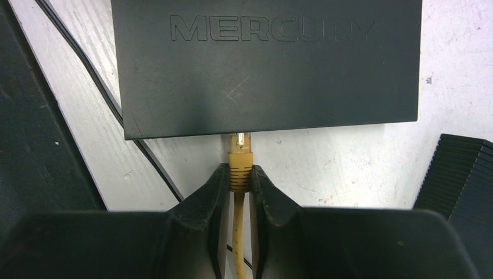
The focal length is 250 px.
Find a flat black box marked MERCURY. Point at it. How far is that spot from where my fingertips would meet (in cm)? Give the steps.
Where the fingertips would meet: pixel (239, 170), depth ≈ 14.9 cm
Flat black box marked MERCURY: pixel (267, 64), depth ≈ 12.2 cm
Ahead = object depth - fingertip depth = 12.2 - 14.9 = -2.7 cm
Right of the fingertips ≈ 1.4 cm
Down from the fingertips ≈ -5.4 cm
Distance = sqrt(ahead^2 + right^2 + down^2) = sqrt((-2.7)^2 + 1.4^2 + (-5.4)^2) = 6.2 cm
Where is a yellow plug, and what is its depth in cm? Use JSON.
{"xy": [239, 163], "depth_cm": 13.4}
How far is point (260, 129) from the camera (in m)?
0.13
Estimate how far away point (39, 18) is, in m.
0.12
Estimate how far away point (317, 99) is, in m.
0.13
